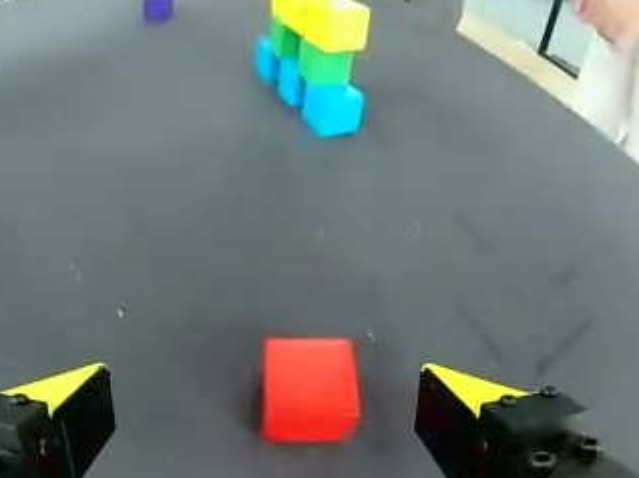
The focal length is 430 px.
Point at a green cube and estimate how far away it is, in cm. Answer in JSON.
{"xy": [322, 67], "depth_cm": 26.8}
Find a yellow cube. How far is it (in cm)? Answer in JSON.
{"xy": [336, 21], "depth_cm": 24.0}
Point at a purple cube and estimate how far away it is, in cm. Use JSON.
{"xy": [157, 5], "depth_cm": 43.7}
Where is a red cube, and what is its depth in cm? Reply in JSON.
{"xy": [310, 376], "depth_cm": 13.1}
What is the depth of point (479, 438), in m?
0.069
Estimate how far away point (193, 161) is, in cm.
25.5
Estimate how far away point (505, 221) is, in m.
0.239
